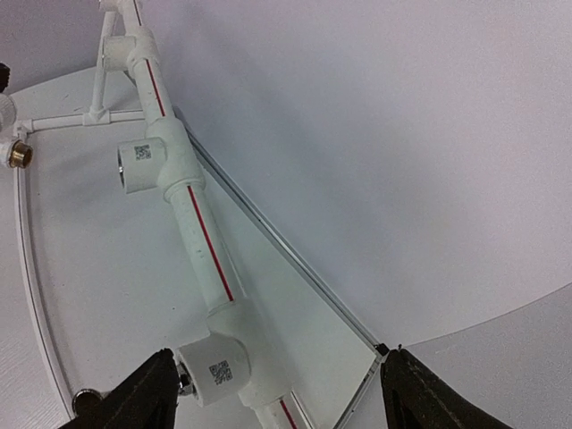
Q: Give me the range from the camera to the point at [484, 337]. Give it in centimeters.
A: Estimated at 46.8 centimeters.
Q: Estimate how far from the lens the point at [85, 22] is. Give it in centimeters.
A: It's roughly 61.0 centimeters from the lens.
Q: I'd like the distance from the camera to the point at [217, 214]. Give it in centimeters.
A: Somewhere near 68.5 centimeters.
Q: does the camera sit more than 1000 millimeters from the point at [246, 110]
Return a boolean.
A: False
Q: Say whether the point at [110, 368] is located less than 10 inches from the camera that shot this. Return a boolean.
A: False
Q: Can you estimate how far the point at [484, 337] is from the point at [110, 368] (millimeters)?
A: I'd say 679 millimeters.
